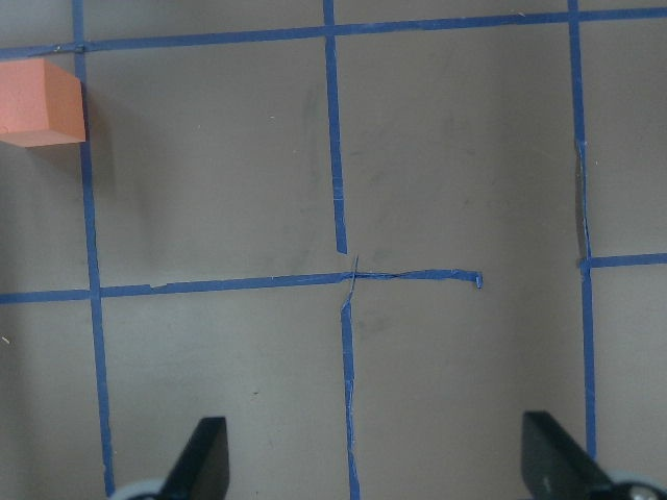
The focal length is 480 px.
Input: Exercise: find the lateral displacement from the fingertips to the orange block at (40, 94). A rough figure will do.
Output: Left: 27 centimetres
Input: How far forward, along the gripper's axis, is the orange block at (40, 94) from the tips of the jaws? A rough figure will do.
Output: 27 centimetres
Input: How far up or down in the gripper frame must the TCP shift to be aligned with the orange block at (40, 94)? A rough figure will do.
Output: Up: 17 centimetres
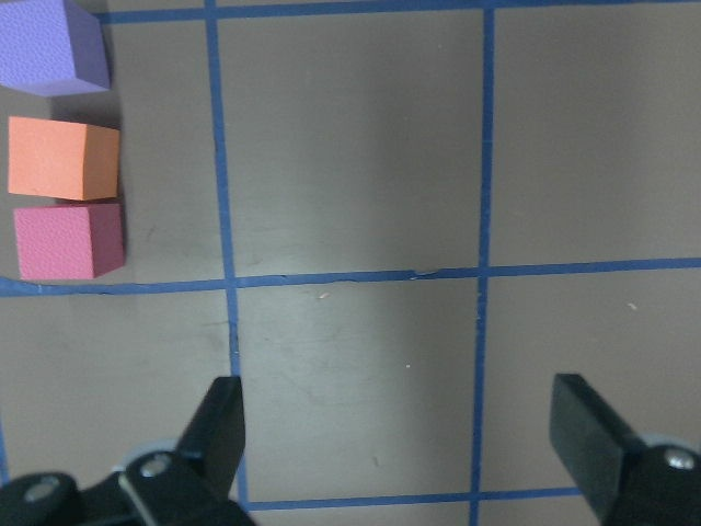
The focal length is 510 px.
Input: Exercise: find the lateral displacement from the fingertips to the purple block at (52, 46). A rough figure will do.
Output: Left: 25 centimetres
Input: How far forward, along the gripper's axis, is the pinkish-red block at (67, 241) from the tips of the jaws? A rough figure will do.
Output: 26 centimetres
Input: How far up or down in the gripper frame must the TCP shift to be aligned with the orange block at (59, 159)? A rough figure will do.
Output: Up: 7 centimetres
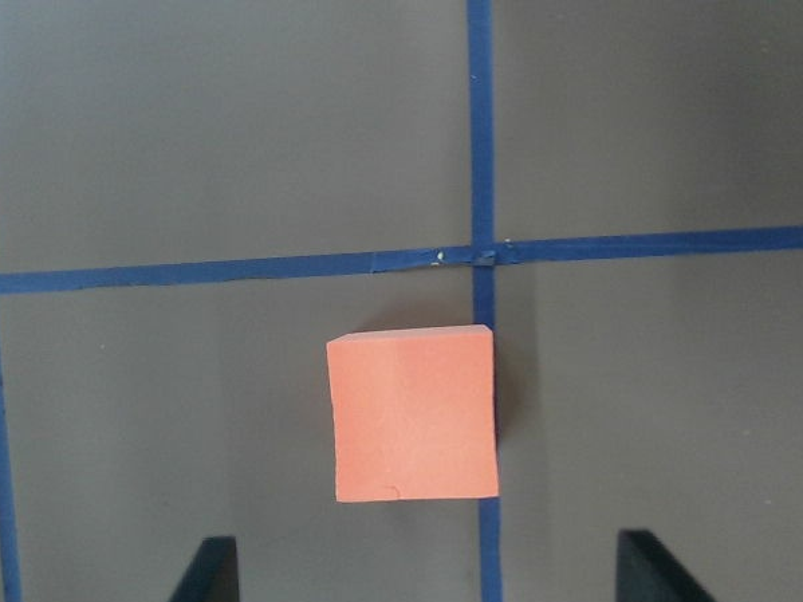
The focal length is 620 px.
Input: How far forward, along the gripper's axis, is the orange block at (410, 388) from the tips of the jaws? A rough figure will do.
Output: 7 centimetres
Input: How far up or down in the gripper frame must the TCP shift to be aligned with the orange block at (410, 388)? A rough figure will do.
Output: Up: 3 centimetres
